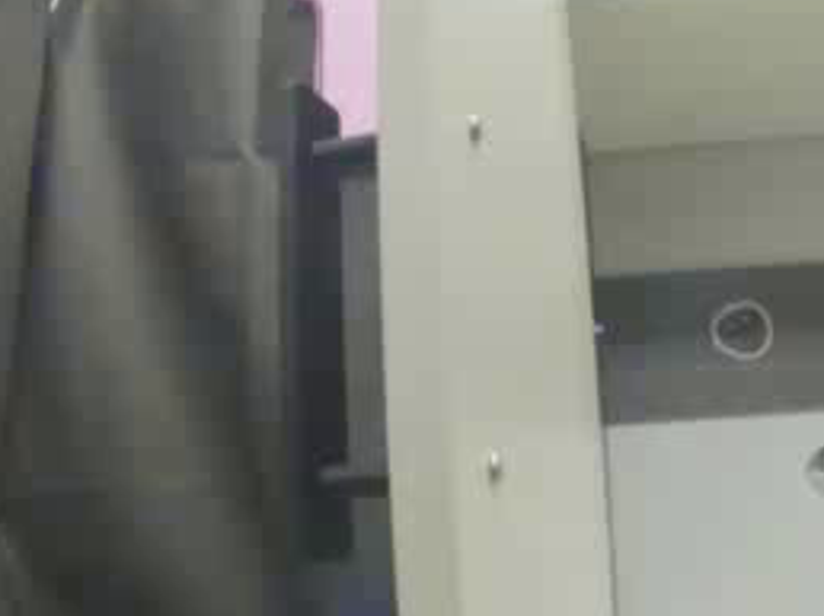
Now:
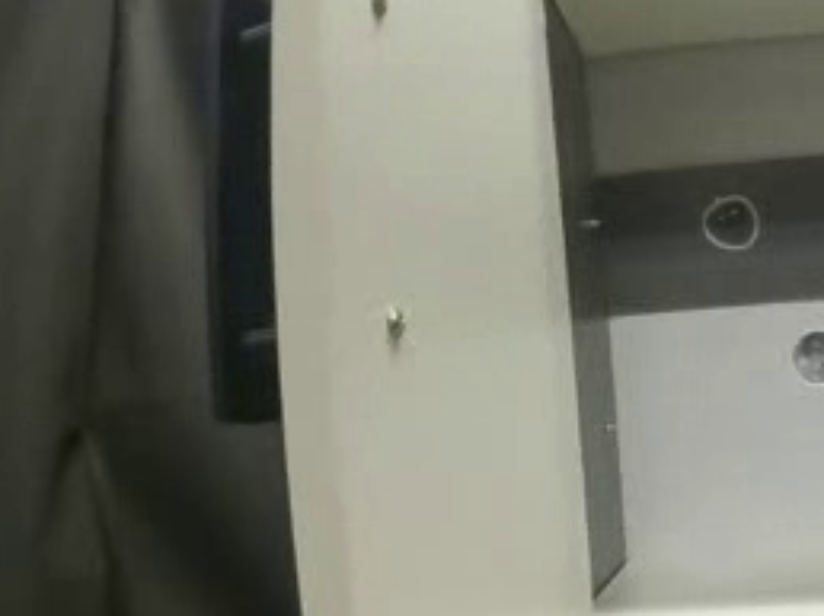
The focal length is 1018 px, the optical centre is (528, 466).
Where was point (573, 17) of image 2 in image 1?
[590, 117]
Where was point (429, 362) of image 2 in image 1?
[522, 503]
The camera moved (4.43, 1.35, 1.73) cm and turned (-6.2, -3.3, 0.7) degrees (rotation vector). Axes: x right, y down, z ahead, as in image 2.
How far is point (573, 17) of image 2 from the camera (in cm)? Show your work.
Match in image 1: (590, 117)
Lens distortion: too large to triangulate
Estimated depth ≈ 63.3 cm
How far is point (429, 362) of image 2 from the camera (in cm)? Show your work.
Match in image 1: (522, 503)
Lens distortion: too large to triangulate
Estimated depth ≈ 29.1 cm
